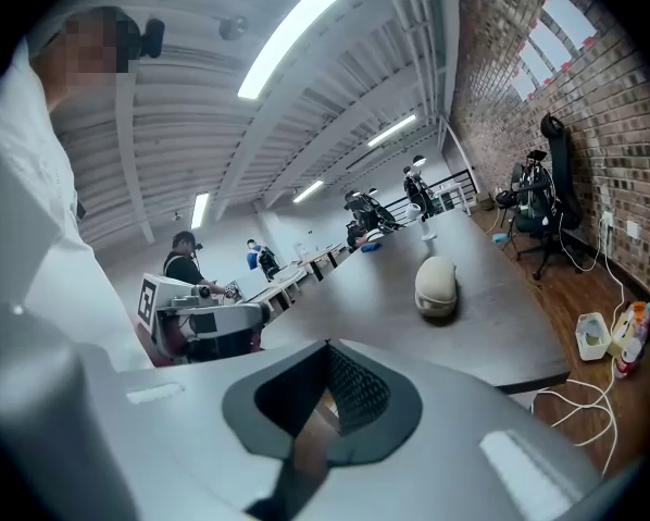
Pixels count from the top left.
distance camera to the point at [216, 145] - 1.986 metres
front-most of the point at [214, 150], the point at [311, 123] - The point at [214, 150]
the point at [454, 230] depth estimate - 0.593 metres
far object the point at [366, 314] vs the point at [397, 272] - The point at [397, 272]
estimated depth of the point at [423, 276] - 0.307 metres
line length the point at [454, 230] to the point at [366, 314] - 0.566 metres
